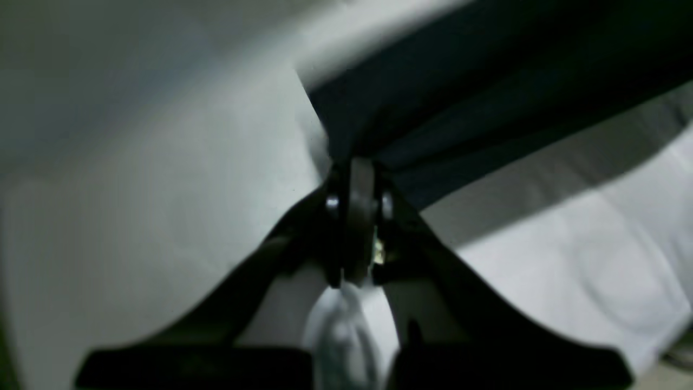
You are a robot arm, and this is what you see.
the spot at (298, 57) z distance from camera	9 inches.
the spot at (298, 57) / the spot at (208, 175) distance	4 inches.
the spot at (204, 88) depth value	9 inches.
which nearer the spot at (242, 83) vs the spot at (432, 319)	The spot at (432, 319).
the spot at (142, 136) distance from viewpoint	9 inches.
